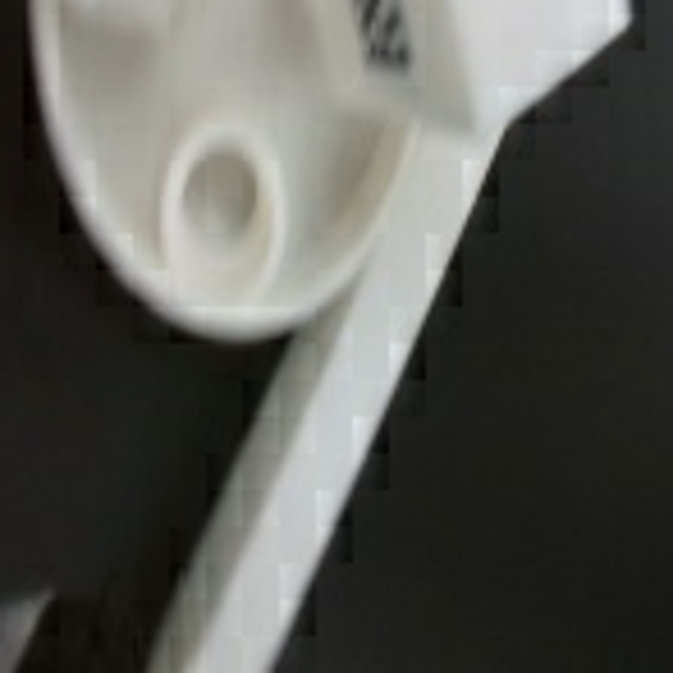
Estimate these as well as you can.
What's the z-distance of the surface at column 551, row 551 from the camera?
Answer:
0.286 metres
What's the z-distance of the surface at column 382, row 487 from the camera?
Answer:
0.260 metres
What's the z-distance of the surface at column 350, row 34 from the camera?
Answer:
0.181 metres
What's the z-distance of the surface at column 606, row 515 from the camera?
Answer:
0.290 metres
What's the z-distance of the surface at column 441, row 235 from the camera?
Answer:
0.213 metres
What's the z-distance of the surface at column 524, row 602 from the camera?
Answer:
0.288 metres
